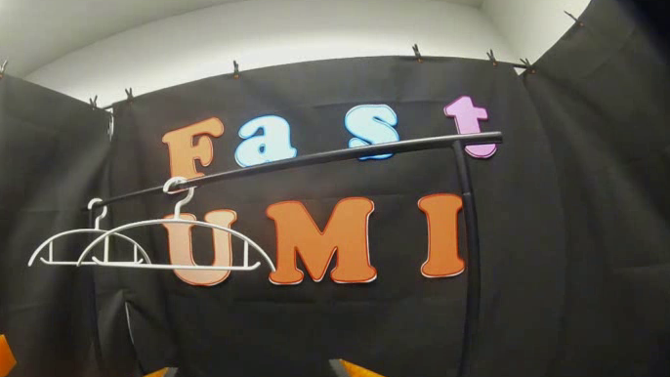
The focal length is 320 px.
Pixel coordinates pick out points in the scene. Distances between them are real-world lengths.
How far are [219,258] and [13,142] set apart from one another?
1.02 meters

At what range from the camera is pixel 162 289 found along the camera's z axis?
1.07 m

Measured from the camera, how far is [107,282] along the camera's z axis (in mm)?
999

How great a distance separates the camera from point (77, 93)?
1.90 meters

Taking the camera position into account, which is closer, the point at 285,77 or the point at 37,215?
the point at 37,215

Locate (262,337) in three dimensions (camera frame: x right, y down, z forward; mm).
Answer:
(-240, 609, 990)

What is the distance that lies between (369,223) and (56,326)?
124.4 cm

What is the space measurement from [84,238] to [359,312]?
110.7 centimetres

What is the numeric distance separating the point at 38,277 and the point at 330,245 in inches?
43.19

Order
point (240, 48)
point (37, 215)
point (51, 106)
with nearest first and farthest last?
point (37, 215) → point (51, 106) → point (240, 48)

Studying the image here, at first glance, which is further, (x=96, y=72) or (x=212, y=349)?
(x=96, y=72)

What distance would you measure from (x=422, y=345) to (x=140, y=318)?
1171 mm

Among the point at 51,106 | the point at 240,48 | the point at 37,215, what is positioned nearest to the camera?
the point at 37,215

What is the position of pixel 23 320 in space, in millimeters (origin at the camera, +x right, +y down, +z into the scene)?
(-1027, 483, 563)

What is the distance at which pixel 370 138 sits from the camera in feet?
3.84

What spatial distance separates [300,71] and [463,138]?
106.2 cm

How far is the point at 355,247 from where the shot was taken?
3.461ft

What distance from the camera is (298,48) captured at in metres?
1.94

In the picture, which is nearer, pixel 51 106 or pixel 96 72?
pixel 51 106

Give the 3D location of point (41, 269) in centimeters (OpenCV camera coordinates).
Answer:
(-104.1, 29.8, 72.0)

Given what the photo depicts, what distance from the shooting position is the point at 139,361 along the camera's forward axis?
99.4cm

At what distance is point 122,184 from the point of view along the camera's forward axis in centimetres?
121.5

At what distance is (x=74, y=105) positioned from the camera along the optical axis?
1.08 meters
